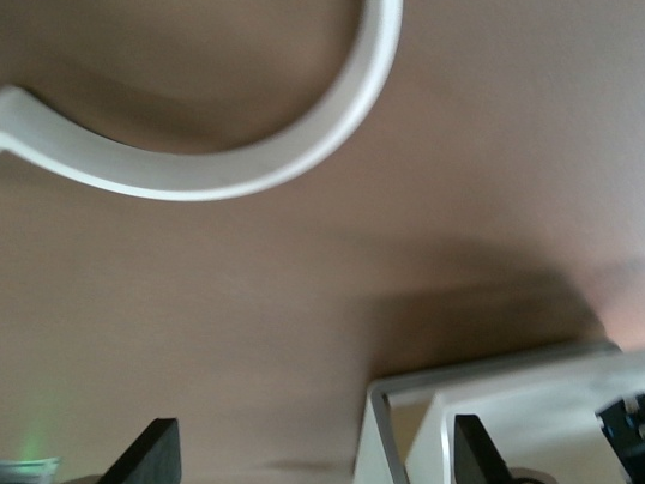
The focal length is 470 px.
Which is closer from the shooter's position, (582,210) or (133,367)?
(582,210)

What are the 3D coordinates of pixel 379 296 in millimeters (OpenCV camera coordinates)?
(42, 40, 340)

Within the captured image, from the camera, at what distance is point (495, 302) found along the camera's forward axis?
38.0 cm

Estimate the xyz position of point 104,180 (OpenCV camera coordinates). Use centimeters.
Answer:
(-9.1, -2.6, 20.1)

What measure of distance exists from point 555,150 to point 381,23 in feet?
0.479

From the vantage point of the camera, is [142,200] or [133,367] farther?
[133,367]

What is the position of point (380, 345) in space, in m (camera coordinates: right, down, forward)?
(0.051, 0.090, 0.401)

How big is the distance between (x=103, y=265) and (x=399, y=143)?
177mm

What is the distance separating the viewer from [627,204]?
1.013 feet

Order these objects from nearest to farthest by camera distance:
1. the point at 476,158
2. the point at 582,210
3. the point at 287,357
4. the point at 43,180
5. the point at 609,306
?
1. the point at 43,180
2. the point at 476,158
3. the point at 582,210
4. the point at 287,357
5. the point at 609,306

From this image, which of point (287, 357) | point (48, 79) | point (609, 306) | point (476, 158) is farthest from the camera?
point (609, 306)

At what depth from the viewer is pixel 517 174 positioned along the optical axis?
0.877 feet

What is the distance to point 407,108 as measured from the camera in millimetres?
221

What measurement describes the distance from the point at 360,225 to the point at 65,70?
0.538ft

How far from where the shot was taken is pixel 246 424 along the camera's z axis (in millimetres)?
482

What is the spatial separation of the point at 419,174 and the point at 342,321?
0.148 m

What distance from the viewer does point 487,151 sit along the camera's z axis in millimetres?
250

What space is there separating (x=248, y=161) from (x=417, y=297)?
0.189 metres

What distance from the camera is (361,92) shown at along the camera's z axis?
18.4 cm

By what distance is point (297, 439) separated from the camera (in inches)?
21.44

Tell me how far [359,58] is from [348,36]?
0.012 metres

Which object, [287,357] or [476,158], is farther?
[287,357]

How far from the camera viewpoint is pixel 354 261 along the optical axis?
303 mm
